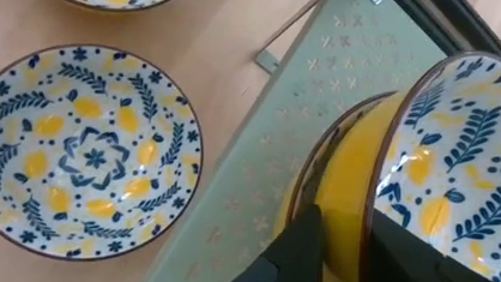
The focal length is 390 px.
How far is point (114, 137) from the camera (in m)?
0.264
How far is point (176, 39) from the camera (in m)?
0.304
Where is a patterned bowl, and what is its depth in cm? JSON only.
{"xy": [82, 141], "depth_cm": 25.4}
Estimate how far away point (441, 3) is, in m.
0.457
